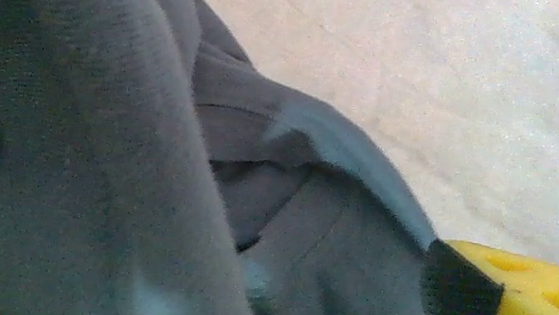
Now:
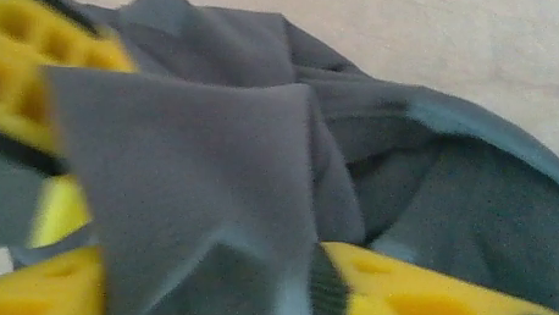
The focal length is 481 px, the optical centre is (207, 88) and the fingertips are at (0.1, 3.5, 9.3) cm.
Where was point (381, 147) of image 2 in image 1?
[258, 154]
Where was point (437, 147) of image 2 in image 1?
[305, 172]
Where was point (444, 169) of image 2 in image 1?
[307, 198]
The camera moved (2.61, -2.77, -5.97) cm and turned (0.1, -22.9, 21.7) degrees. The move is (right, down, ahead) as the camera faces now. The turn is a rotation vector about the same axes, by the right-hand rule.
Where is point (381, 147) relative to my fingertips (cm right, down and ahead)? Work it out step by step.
In image 1: (258, 154)
Lens distortion: small
With the camera's turn undone = (258, 154) rotated by (-0.1, 22.9, -21.7) degrees = (494, 98)
Disparity in x = 494 - 381 = 113 px
Pixels from centre = 494 - 207 = 287 px
Depth = (focal length · move right - pixels from centre · move ahead) / disparity = (481 · 2.61 - 287 · (-5.97)) / 113 = (1255.41 - (-1713.39)) / 113 = 2968.8 / 113 = 26.3 cm
Right of the camera = (x - centre x) · depth / focal length = (381 - 207) · 26.3 / 481 = 9.5 cm
Down from the camera = (y - centre y) · depth / focal length = (147 - 88) · 26.3 / 481 = 3.2 cm
Offset = (right, down, depth) - fingertips = (9.5, 3.2, 26.3) - (0.1, 3.5, 9.3) = (9.4, -0.3, 17.0) cm
Is that point where the fingertips would close? no
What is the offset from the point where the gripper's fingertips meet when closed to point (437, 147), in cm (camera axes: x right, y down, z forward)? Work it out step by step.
In image 1: (305, 172)
Lens distortion: small
With the camera's turn undone = (305, 172) rotated by (-0.1, 22.9, -21.7) degrees = (564, 98)
Disparity in x = 564 - 437 = 127 px
Pixels from centre = 564 - 207 = 357 px
Depth = (focal length · move right - pixels from centre · move ahead) / disparity = (481 · 2.61 - 357 · (-5.97)) / 127 = (1255.41 - (-2131.29)) / 127 = 3386.7 / 127 = 26.7 cm
Right of the camera = (x - centre x) · depth / focal length = (437 - 207) · 26.7 / 481 = 12.8 cm
Down from the camera = (y - centre y) · depth / focal length = (147 - 88) · 26.7 / 481 = 3.3 cm
Offset = (right, down, depth) - fingertips = (12.8, 3.3, 26.7) - (0.1, 3.5, 9.3) = (12.7, -0.2, 17.4) cm
Is that point where the fingertips would close? no
